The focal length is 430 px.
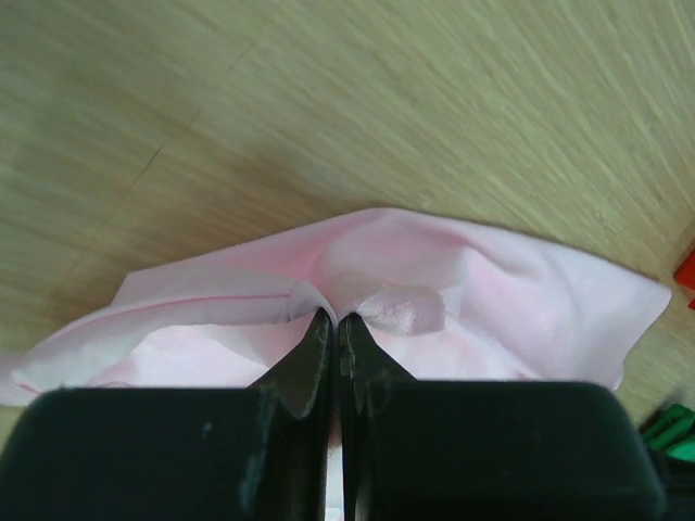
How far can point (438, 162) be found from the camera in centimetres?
27.0

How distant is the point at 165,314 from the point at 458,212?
19.7 cm

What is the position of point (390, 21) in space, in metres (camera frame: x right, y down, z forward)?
(0.022, -0.125, 0.219)

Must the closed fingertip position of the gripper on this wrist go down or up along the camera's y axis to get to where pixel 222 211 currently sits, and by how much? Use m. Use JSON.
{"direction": "up", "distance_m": 0.045}

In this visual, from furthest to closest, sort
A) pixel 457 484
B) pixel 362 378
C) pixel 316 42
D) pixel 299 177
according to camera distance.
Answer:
pixel 299 177 > pixel 316 42 > pixel 362 378 > pixel 457 484

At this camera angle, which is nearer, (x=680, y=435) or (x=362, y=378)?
(x=362, y=378)

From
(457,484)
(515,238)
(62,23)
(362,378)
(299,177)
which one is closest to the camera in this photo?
(457,484)

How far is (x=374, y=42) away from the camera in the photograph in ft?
0.723

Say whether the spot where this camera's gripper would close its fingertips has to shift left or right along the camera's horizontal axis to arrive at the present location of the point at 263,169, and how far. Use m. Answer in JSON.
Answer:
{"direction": "left", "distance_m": 0.041}

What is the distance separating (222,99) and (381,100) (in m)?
0.087

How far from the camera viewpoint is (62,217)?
0.193 metres

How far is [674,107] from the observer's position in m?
0.350

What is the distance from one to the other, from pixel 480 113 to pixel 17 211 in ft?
0.831

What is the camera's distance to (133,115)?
188 millimetres

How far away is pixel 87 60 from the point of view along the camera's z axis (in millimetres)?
173

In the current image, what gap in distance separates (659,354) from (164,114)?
63.0 centimetres

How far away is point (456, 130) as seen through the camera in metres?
0.266

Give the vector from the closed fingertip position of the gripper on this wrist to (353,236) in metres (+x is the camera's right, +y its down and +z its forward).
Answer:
(0.006, -0.034, 0.110)

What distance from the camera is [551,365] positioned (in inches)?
16.78

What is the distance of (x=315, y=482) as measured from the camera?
2.41 inches

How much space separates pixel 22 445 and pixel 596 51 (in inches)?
14.08

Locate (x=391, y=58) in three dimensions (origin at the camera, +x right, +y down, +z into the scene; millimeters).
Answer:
(23, -110, 228)

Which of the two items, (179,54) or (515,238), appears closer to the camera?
(179,54)

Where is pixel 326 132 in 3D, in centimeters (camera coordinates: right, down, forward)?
(-1.2, -7.0, 23.0)

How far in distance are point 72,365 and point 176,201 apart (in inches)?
3.71

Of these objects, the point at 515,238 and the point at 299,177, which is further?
the point at 515,238

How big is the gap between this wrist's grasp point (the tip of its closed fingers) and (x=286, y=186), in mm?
108
